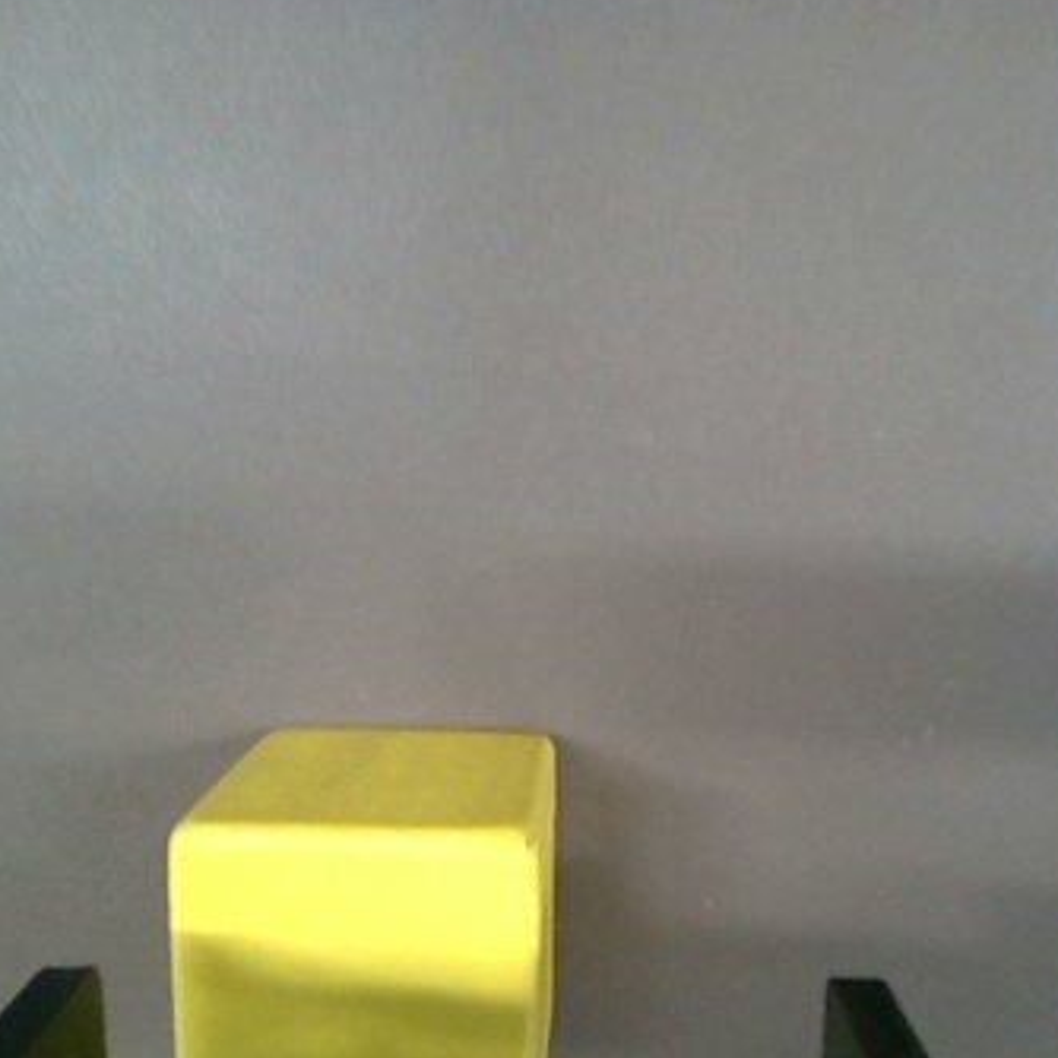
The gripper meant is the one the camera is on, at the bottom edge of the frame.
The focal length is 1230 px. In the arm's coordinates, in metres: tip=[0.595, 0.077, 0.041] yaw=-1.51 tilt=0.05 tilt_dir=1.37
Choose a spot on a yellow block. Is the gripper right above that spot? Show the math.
Yellow block: at (365, 948)
Going straight down, the gripper lands at: (475, 1008)
Error right in the image ~ -0.014 m
Error up in the image ~ 0.009 m
Image right, in the arm's axes = (cos(yaw), sin(yaw)) = (cos(-1.51), sin(-1.51)) = (0.061, -0.998)
Image up, in the arm's axes = (-sin(yaw), cos(yaw)) = (0.998, 0.061)
Move = error right * image right + error up * image up = -0.014 * (0.061, -0.998) + 0.009 * (0.998, 0.061) = (0.008, 0.015) m
Target = tip + move = (0.595, 0.077) + (0.008, 0.015) = (0.603, 0.092) m
Distance to move = sqrt(0.008**2 + 0.015**2) = 0.017 m
Lined up (within 0.02 m)? 0.017 < 0.02, so yes
